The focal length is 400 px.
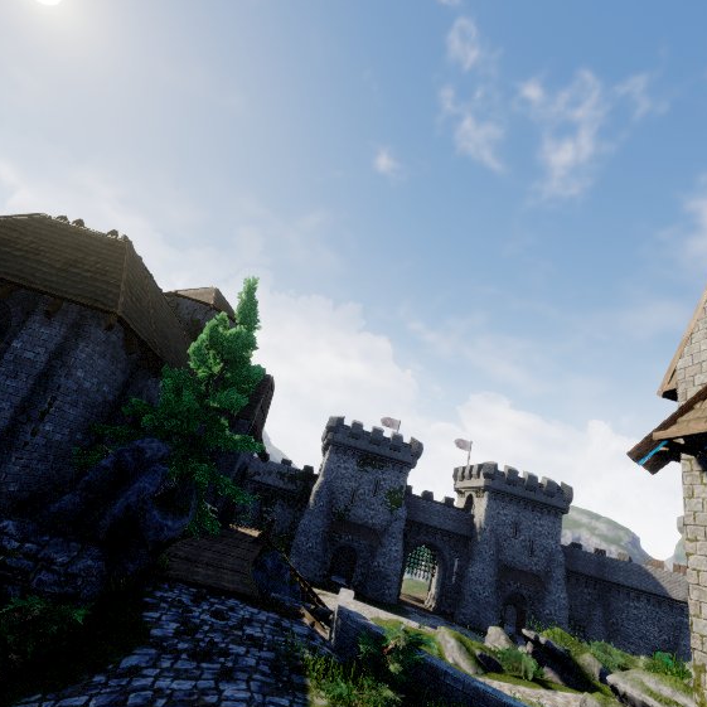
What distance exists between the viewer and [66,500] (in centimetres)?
993

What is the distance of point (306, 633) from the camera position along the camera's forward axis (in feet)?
32.1

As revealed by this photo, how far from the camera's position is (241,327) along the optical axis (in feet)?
45.9

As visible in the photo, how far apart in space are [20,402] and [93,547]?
399cm

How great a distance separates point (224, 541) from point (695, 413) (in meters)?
20.1

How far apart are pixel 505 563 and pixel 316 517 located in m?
22.4

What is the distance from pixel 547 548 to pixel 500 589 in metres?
7.50

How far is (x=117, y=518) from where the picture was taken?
9530 millimetres

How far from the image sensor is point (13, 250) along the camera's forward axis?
1199 centimetres

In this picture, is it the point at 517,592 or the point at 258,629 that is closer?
the point at 258,629

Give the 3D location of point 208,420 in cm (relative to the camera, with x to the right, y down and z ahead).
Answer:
(-476, 220, 1368)

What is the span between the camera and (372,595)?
42.7 meters

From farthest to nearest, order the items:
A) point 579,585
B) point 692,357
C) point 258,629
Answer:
point 579,585 → point 258,629 → point 692,357

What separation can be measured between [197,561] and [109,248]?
10645 mm

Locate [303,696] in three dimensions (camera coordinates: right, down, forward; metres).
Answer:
(-0.78, 5.43, 6.65)

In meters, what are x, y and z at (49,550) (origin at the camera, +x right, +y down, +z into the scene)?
(-6.60, 4.28, 9.28)

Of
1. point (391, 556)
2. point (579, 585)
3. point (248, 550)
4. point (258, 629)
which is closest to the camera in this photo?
point (258, 629)

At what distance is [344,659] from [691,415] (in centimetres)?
855

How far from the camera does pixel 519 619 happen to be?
4542 centimetres

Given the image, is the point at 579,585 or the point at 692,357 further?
the point at 579,585

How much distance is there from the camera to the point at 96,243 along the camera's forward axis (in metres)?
13.4

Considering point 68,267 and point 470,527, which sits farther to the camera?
point 470,527

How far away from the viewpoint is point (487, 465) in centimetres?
4938
